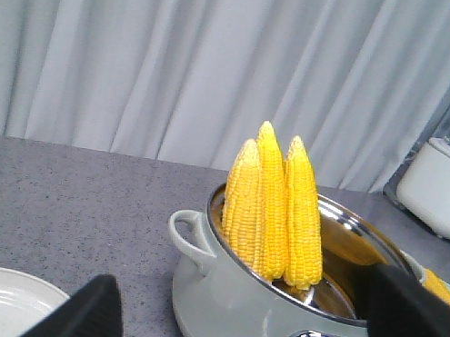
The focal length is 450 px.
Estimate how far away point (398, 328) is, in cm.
10.2
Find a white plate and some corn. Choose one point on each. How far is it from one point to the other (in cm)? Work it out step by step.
White plate: pixel (6, 302), depth: about 41.5 cm
Corn: pixel (304, 222), depth: about 50.8 cm
Gap in the image plane: about 29.3 cm
Depth gap = 50.8 - 41.5 = 9.3 cm
Straight-line distance = sqrt(gap in the image plane^2 + depth gap^2) = sqrt(29.3^2 + 9.3^2) = 30.7 cm
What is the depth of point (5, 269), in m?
0.42
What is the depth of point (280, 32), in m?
0.77
